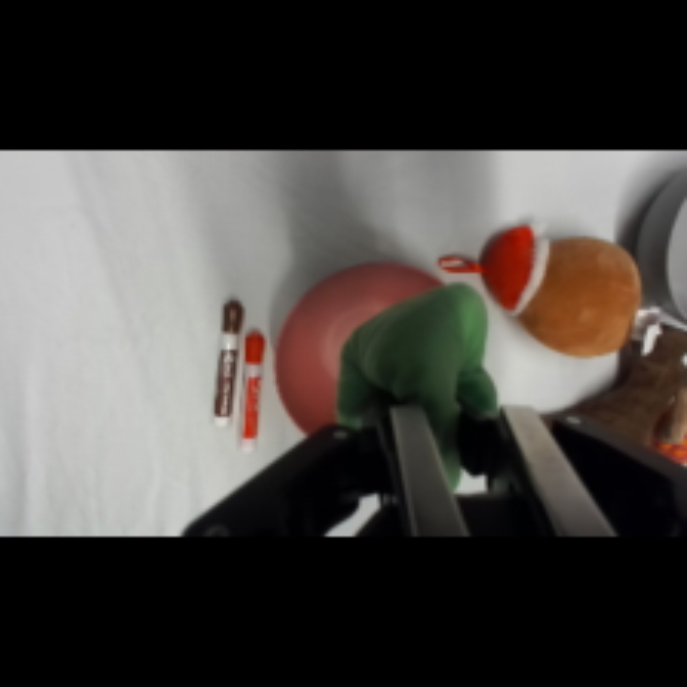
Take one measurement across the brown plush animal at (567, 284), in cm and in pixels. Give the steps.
True size ~ 12.9 cm
Edge pixels: (504, 237), (629, 331)
Size in the image = sqrt((629 - 504)**2 + (331 - 237)**2) = 156 px
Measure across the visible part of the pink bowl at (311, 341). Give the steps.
True size ~ 14.8 cm
Edge pixels: (284, 404), (391, 265)
Size in the image = sqrt((391 - 284)**2 + (404 - 265)**2) = 175 px
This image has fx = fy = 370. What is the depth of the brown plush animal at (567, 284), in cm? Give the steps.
Distance from the camera = focal length * true size / size in the image = 370 * 12.9 / 156 = 30.6 cm
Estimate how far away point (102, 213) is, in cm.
31.9
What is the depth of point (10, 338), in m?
0.340
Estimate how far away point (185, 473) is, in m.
0.391
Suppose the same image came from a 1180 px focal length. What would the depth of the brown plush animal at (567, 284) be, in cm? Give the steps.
Distance from the camera = focal length * true size / size in the image = 1180 * 12.9 / 156 = 97.6 cm
